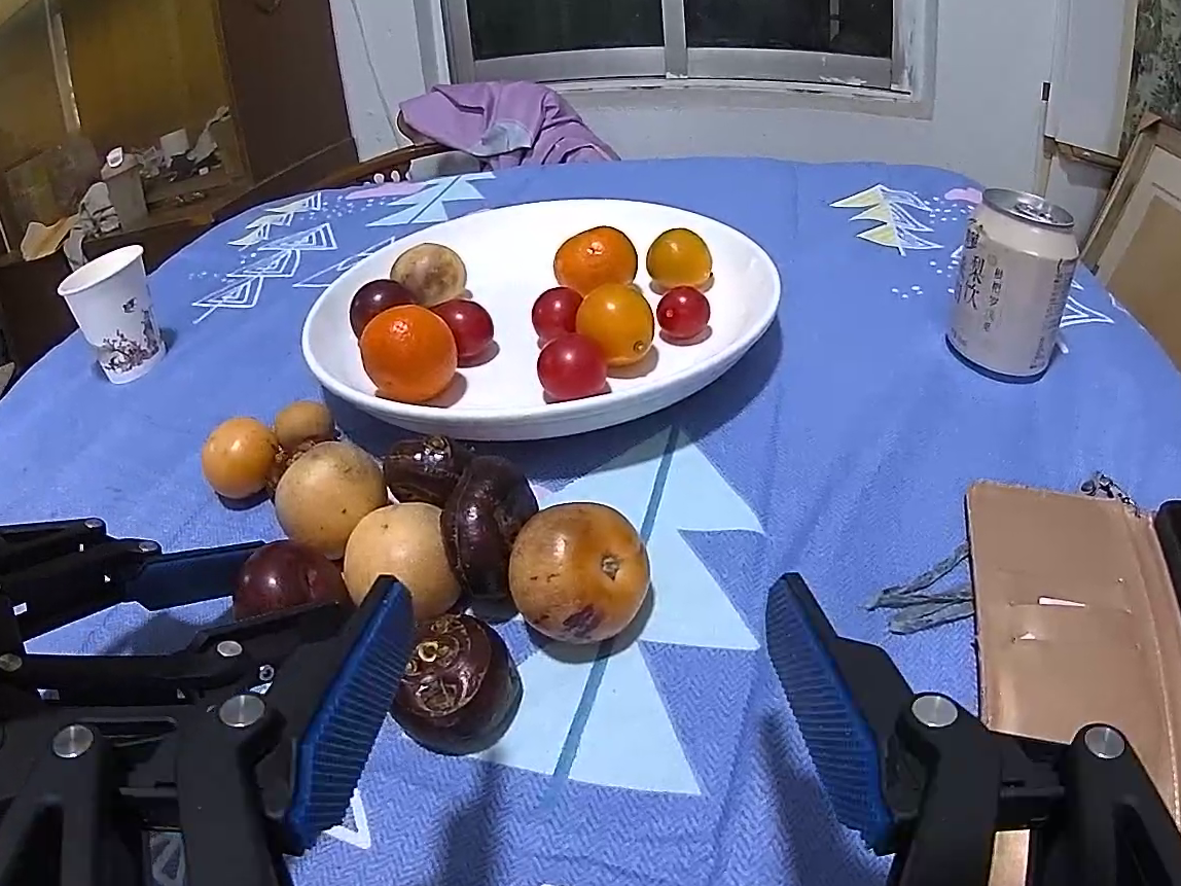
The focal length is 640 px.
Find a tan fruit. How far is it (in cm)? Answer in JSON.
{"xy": [579, 572], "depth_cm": 17.7}
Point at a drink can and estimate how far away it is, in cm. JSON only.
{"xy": [1020, 256], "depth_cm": 24.8}
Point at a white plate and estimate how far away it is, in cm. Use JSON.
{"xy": [505, 382], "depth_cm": 30.3}
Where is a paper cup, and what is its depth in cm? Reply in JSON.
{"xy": [105, 293], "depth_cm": 32.7}
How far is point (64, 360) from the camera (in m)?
0.399
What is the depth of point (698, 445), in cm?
26.8
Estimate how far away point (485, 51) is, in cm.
139.8
